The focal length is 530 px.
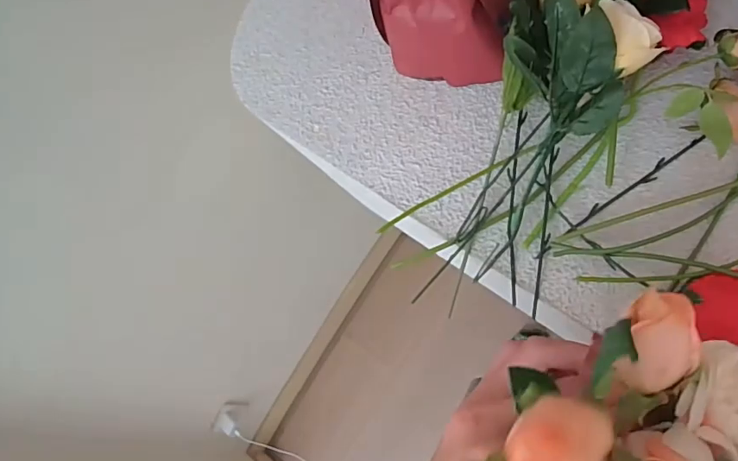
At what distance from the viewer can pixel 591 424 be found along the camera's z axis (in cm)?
12.0

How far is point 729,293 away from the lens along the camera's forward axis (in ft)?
0.938

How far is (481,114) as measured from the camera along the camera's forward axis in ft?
1.510

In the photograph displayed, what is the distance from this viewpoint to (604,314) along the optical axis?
1.183ft

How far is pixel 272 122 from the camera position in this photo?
572mm

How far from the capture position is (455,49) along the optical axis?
0.427m

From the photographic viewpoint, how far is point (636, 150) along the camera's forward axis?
386 mm
